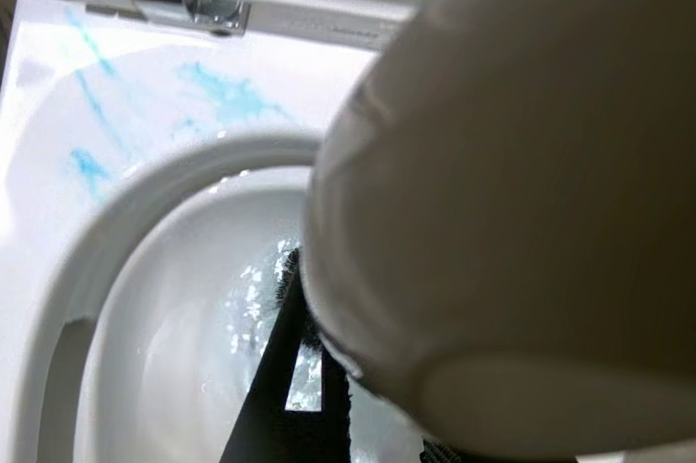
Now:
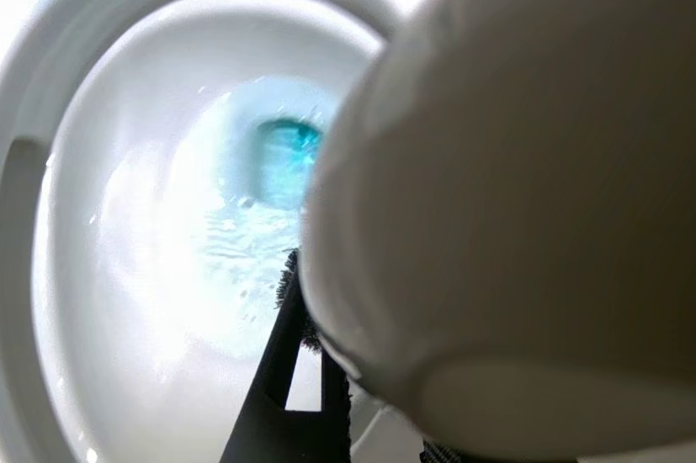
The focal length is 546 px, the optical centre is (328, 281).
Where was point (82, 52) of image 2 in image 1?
[132, 235]
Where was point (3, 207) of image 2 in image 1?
[51, 394]
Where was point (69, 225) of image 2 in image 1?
[112, 394]
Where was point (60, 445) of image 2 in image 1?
out of view
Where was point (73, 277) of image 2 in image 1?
[115, 447]
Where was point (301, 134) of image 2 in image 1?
hidden
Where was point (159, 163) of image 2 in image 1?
[200, 320]
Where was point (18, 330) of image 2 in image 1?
out of view
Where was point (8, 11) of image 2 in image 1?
[66, 212]
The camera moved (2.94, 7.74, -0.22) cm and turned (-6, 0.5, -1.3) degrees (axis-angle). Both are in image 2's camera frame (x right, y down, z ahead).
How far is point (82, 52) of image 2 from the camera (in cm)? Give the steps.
In image 1: (132, 235)
Lens distortion: small
Corrected for the turn = (132, 235) rotated by (6, -0.5, 1.3) degrees = (125, 172)
Shift in y = 172 - 52 = 120 px
Pixels from centre = 172 - 281 = -109 px
Depth = (focal length · move down - pixels from centre · move ahead) / shift = (546 · 7.74 - (-109) · (-0.22)) / 120 = (4226.04 - 23.98) / 120 = 4202.06 / 120 = 35.0 cm
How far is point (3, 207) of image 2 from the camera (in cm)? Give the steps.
In image 1: (51, 394)
Lens distortion: small
Corrected for the turn = (51, 394) rotated by (6, -0.5, 1.3) degrees = (47, 330)
Shift in y = 330 - 207 = 123 px
Pixels from centre = 330 - 281 = 49 px
Depth = (focal length · move down - pixels from centre · move ahead) / shift = (546 · 7.74 - 49 · (-0.22)) / 123 = (4226.04 - (-10.78)) / 123 = 4236.82 / 123 = 34.4 cm
